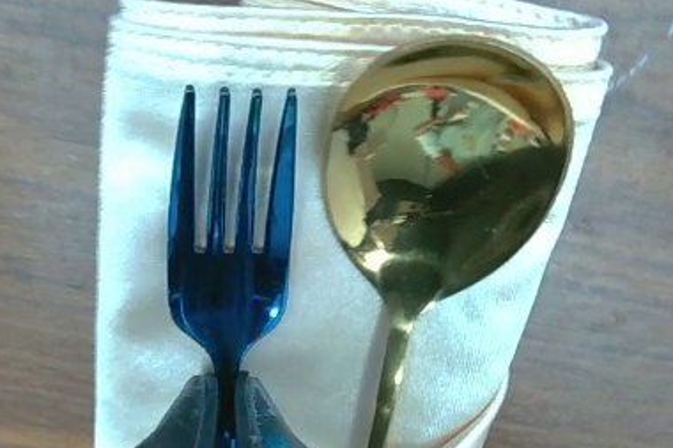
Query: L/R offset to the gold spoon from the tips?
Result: right by 38 mm
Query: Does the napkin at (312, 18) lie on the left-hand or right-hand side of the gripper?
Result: right
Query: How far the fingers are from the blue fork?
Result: approximately 27 mm
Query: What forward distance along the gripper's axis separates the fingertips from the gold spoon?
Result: approximately 14 mm
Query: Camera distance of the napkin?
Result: approximately 121 mm
